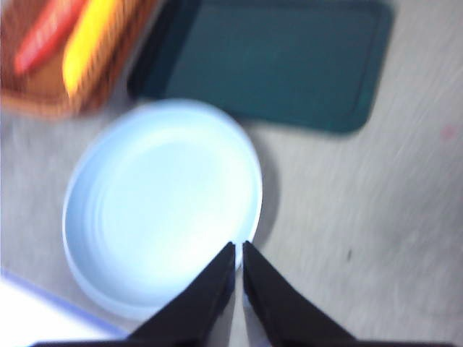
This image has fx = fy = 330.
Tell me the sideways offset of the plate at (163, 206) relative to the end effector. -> 73 mm to the left.
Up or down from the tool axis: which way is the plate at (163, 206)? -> Down.
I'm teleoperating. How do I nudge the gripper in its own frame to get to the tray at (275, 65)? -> 38 mm to the right, 54 mm up and 245 mm forward.
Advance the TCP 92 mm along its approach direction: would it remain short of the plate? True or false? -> True.
